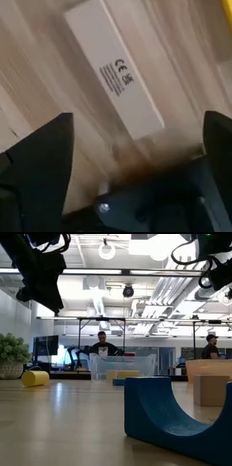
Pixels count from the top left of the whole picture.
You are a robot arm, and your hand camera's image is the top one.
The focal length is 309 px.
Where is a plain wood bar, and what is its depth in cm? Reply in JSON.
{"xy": [114, 78], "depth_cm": 25.2}
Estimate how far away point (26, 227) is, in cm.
6.6
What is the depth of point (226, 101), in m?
0.262
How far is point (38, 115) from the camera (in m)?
0.268
